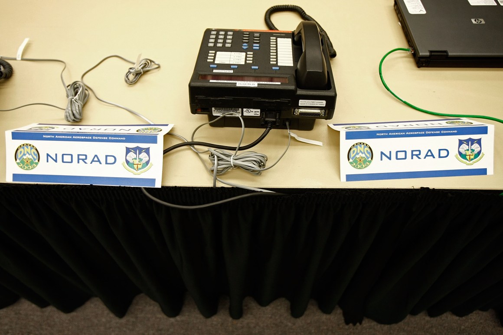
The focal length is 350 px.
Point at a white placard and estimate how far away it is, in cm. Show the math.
Location: (87, 155)
Endpoints: (5, 153), (161, 155)
Span in the image = sqrt((161 - 5)^2 + (155 - 153)^2) = 156 px
True span: about 26.3 cm
Depth = focal length * true span / span in the image = 350 * 26.3 / 156 = 59.0 cm
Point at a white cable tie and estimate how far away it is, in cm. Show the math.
Location: (306, 140)
Endpoints: (289, 131), (322, 145)
Span in the image = sqrt((322 - 289)^2 + (145 - 131)^2) = 36 px
True span: about 6.7 cm
Depth = focal length * true span / span in the image = 350 * 6.7 / 36 = 65.1 cm
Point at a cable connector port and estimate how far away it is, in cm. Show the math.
Location: (308, 112)
Endpoints: (293, 112), (324, 113)
Span in the image = sqrt((324 - 293)^2 + (113 - 112)^2) = 31 px
True span: about 5.4 cm
Depth = focal length * true span / span in the image = 350 * 5.4 / 31 = 61.0 cm
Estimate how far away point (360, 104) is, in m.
0.71
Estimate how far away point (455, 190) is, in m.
0.60
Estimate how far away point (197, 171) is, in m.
0.62
